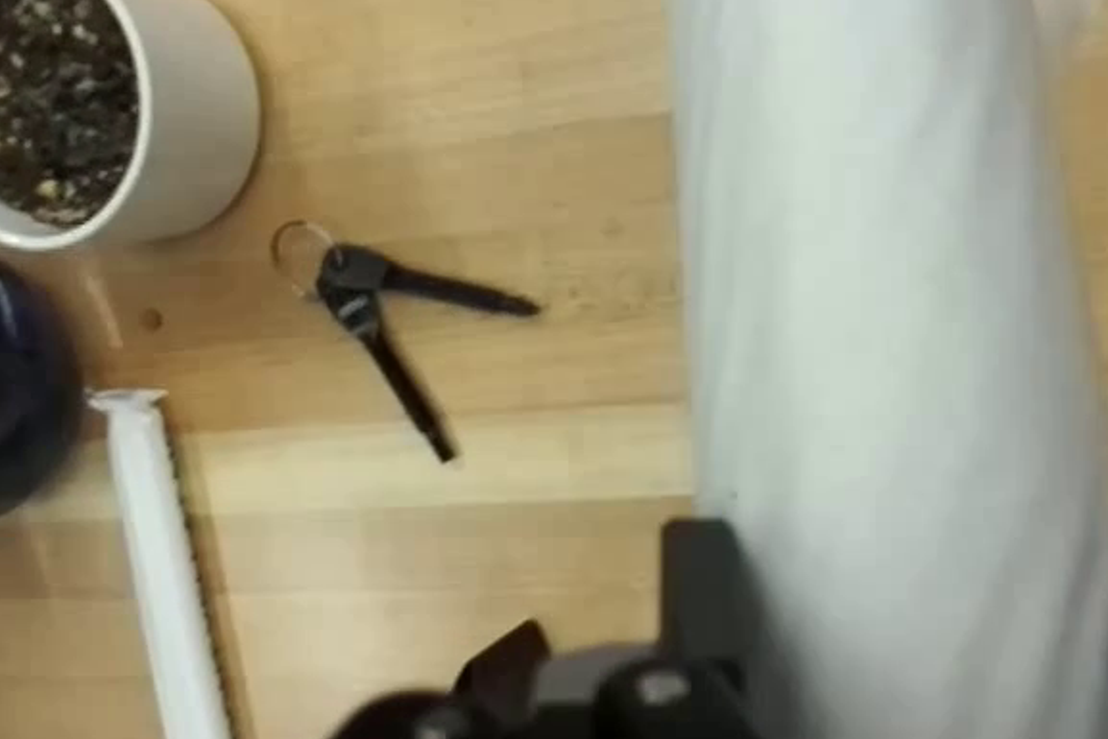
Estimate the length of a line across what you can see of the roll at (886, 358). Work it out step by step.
Actual size: about 4.7 cm
Edge pixels: (690, 376), (1092, 340)
Apparent size = sqrt((1092 - 690)^2 + (376 - 340)^2) = 404 px
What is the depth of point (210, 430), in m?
0.439
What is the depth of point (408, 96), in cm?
39.9
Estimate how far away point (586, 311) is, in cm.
39.4
